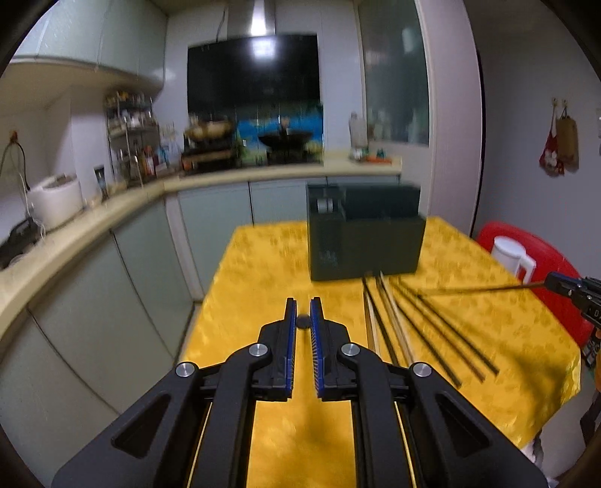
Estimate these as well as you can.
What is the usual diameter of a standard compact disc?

A standard compact disc is 12 centimetres in diameter.

Which is the more distant of the spot at pixel (x=268, y=142) and the spot at pixel (x=142, y=355)?

the spot at pixel (x=268, y=142)

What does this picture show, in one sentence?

It shows a two-fingered gripper over a yellow-covered table in a kitchen, with thin sticks and a dark box on the table.

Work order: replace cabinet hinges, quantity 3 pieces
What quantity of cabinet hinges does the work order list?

3 pieces

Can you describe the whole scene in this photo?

A dark gripper reaches over a table with a yellow cover, where several thin sticks and a dark open box are lying. Behind it is a kitchen with a curved counter, pale cabinets and a stove with pans on it. A red chair stands to the right of the table.

